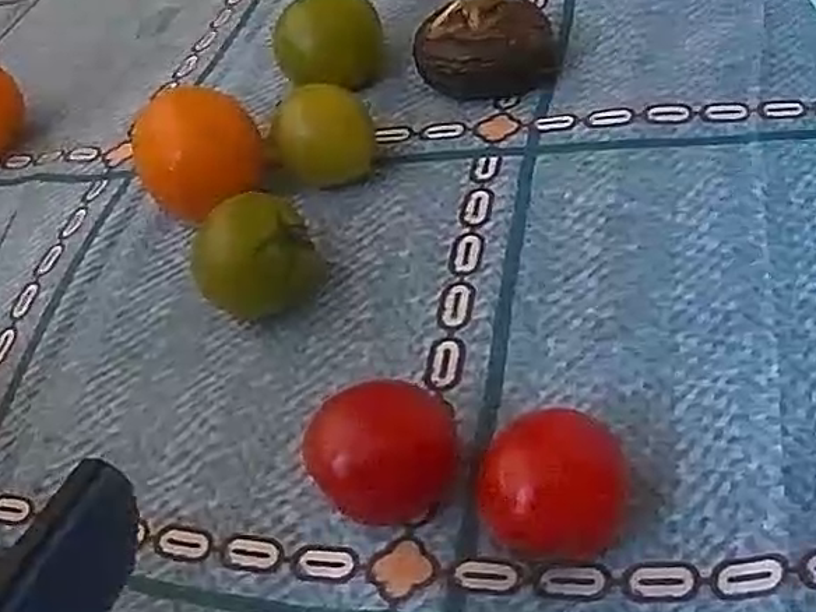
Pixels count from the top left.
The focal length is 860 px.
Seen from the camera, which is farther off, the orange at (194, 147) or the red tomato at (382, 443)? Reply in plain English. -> Of the orange at (194, 147) and the red tomato at (382, 443), the camera is farther from the orange.
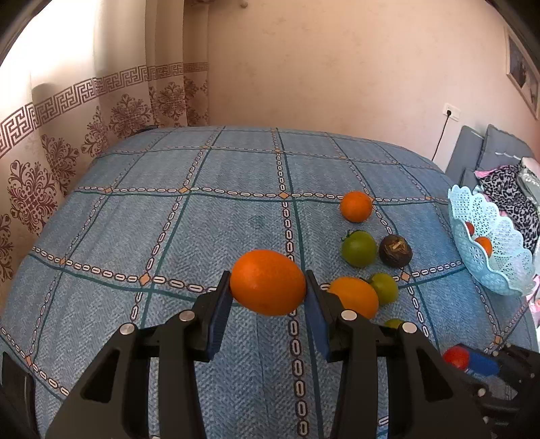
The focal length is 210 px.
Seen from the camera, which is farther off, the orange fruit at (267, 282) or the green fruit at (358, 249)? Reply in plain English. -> Of the orange fruit at (267, 282) and the green fruit at (358, 249), the camera is farther from the green fruit.
